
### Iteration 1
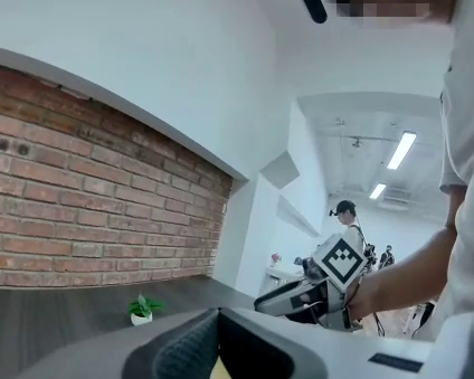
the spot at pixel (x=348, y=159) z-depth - 11.8 ft.
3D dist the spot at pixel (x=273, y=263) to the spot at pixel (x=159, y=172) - 5.2 ft.
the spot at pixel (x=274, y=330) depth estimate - 0.2 ft.

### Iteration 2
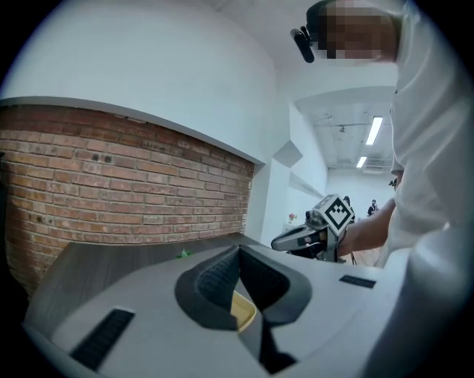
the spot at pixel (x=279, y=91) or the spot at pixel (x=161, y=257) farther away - The spot at pixel (x=279, y=91).
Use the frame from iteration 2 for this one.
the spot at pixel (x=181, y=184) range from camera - 2.1 ft.
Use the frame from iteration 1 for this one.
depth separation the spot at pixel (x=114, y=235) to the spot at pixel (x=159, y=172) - 0.6 ft.
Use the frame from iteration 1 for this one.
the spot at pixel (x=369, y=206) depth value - 16.3 ft.
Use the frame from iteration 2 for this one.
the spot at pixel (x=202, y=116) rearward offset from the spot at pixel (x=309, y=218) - 1.0 ft.
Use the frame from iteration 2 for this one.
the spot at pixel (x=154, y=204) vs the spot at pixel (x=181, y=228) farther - The spot at pixel (x=181, y=228).
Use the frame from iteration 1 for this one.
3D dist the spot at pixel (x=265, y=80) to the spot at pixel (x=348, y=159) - 10.7 ft.
